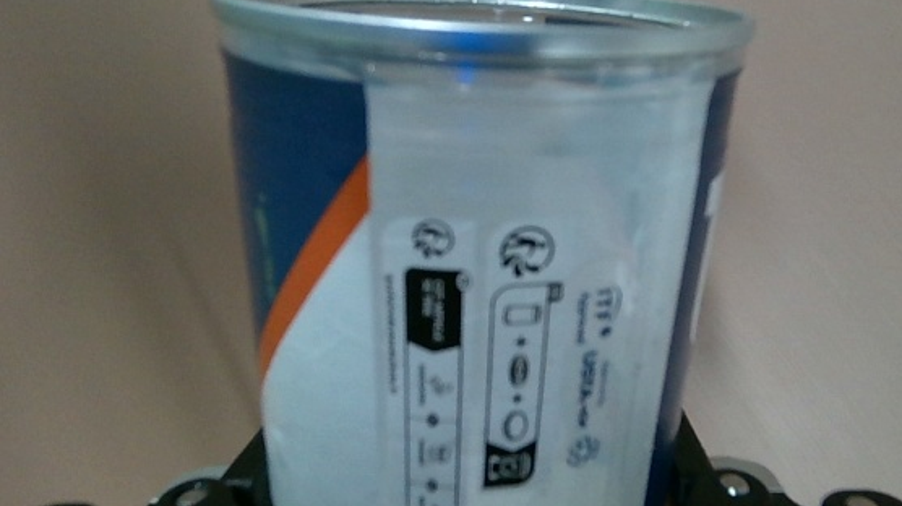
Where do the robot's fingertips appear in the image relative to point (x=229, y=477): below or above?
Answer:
The robot's fingertips appear above point (x=229, y=477) in the image.
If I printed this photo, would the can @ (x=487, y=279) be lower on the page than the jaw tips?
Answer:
No.
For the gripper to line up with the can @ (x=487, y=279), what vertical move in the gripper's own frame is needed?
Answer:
On the wrist cam picture, the can @ (x=487, y=279) is away from where the fingers aim, vertically, by 5.6 cm up.
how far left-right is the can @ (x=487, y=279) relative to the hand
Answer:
Laterally, the can @ (x=487, y=279) lies away from the gripper tips by 0.5 cm to the right.
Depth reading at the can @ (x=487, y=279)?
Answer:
In this image, the depth of the can @ (x=487, y=279) is roughly 8.2 cm.
